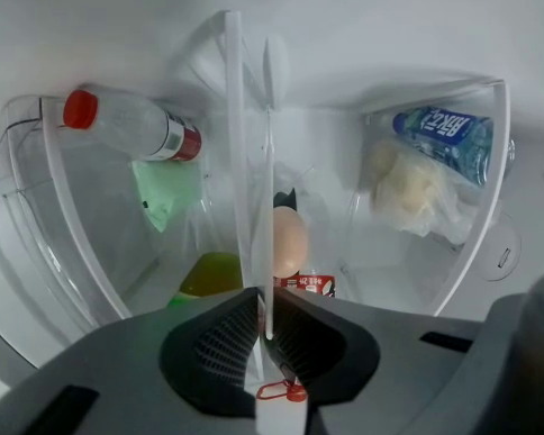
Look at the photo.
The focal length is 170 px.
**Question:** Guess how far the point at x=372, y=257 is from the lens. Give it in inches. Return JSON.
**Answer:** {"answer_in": 17.3}

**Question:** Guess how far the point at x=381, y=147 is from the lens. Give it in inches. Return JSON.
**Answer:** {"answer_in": 10.2}

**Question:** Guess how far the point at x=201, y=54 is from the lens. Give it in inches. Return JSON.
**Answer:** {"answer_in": 3.3}

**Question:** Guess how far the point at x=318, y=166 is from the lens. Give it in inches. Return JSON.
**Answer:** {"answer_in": 13.6}

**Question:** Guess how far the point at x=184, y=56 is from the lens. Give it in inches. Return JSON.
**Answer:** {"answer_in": 3.3}

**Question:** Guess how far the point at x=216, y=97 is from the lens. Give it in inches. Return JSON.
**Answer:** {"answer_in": 7.9}

